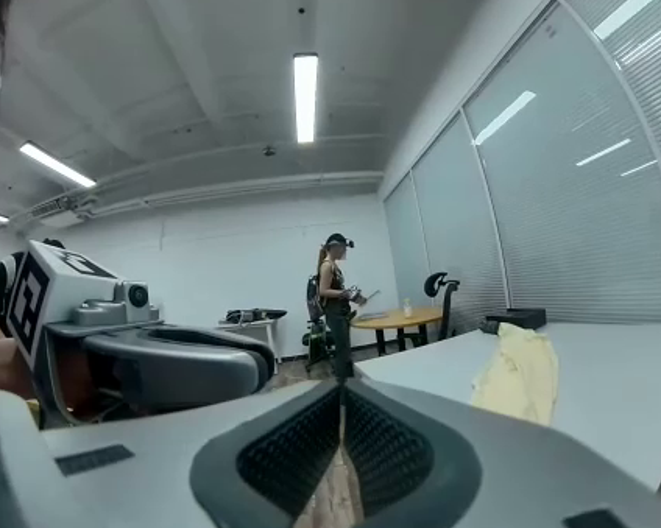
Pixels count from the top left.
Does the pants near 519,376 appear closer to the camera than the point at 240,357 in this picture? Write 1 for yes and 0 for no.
0
